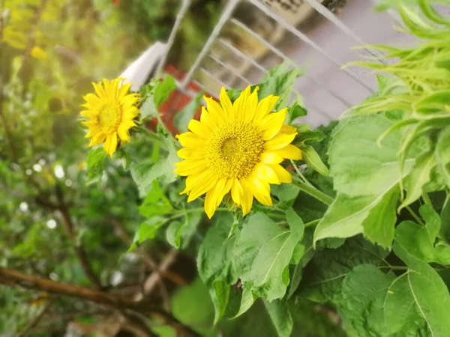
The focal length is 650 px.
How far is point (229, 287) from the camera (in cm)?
80.2
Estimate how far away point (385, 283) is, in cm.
73.7
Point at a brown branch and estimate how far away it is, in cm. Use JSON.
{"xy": [75, 241], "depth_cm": 117.6}
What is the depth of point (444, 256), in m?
0.653
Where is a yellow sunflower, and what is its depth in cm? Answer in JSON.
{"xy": [236, 150], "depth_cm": 66.5}
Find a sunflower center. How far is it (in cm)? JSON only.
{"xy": [234, 150], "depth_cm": 66.6}
